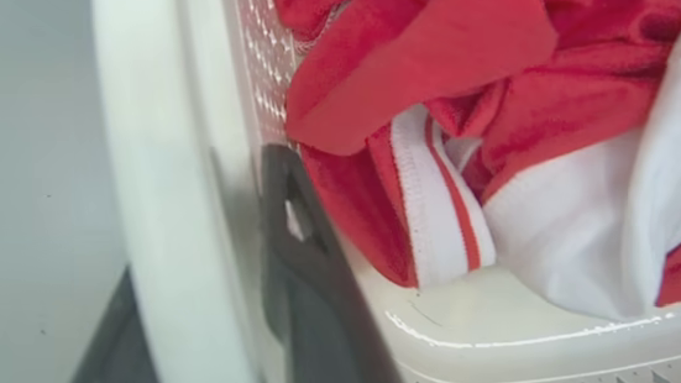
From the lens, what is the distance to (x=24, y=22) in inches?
9.45

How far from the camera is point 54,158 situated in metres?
0.240

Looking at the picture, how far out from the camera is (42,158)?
0.242 m

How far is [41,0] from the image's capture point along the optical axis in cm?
24.0

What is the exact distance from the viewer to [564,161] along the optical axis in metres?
0.149

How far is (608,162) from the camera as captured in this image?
5.94 inches

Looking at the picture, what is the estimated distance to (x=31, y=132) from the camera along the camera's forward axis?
0.795ft

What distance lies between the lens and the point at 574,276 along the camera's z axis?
15.7cm

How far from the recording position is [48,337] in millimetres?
256
